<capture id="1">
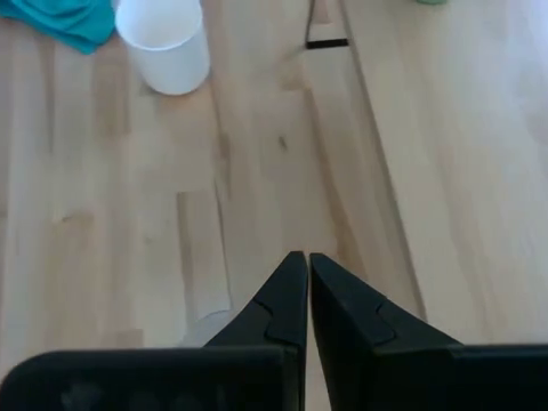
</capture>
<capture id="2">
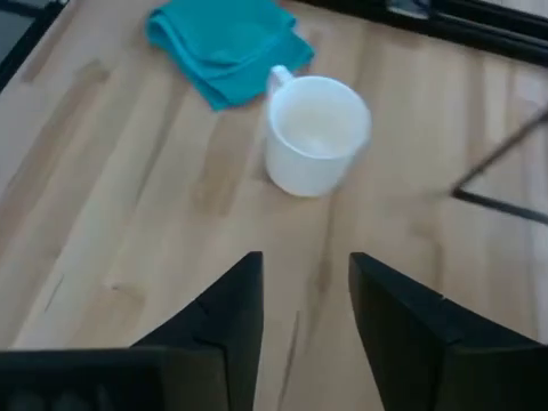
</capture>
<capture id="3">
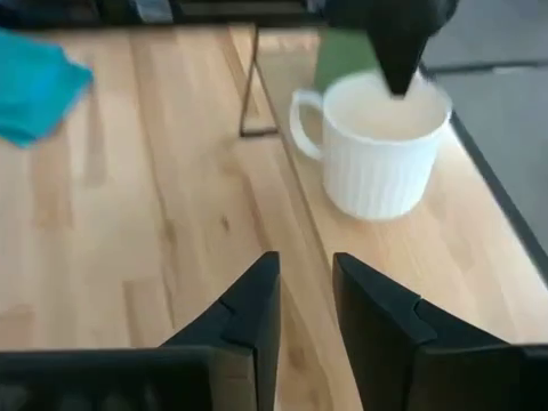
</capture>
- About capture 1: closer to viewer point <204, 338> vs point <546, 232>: point <546, 232>
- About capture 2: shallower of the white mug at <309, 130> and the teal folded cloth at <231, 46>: the white mug
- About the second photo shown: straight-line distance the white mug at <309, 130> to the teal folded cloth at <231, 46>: 16.4 cm
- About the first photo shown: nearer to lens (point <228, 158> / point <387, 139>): point <387, 139>
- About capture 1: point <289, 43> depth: 47.6 cm
